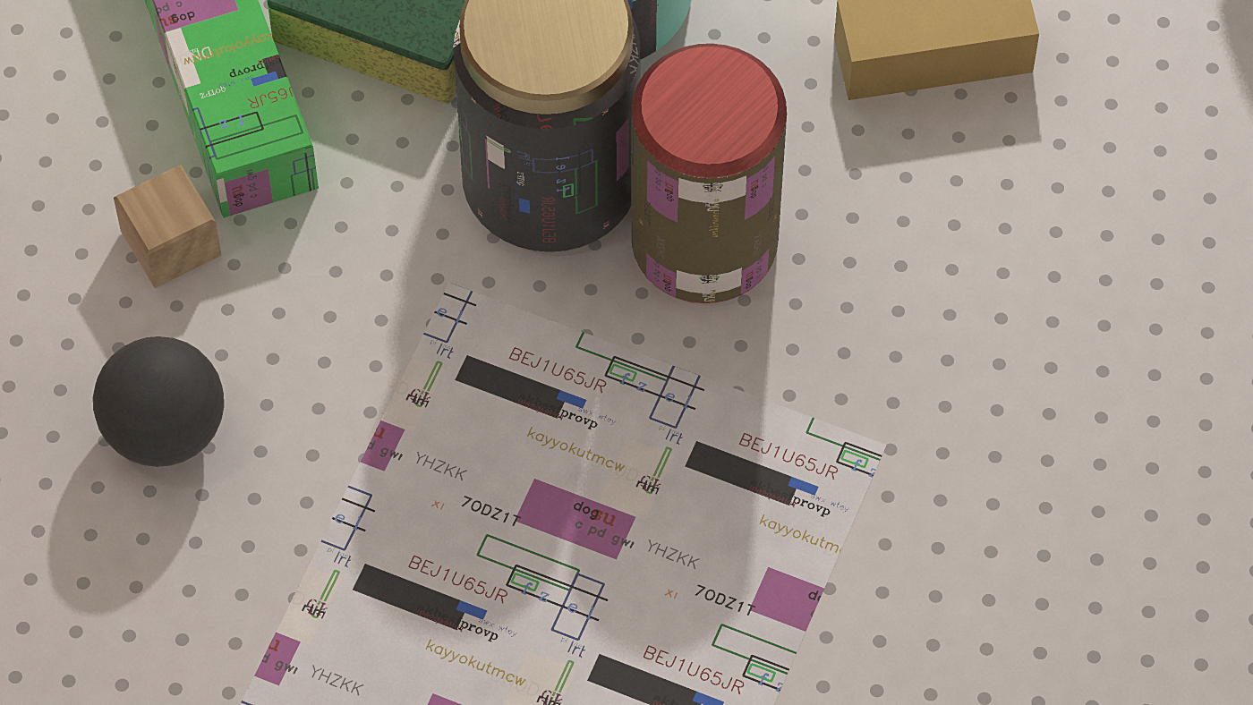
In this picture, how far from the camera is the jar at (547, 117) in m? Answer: 1.81 m
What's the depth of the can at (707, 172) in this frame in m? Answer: 1.80 m
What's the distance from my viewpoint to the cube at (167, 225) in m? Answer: 1.88 m
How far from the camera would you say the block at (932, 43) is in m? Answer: 1.93 m
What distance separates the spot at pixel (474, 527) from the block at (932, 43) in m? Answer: 0.31 m
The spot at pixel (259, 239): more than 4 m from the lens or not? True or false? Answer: False
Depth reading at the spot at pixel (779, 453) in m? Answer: 1.87 m
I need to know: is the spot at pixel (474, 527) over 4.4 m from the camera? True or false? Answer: False
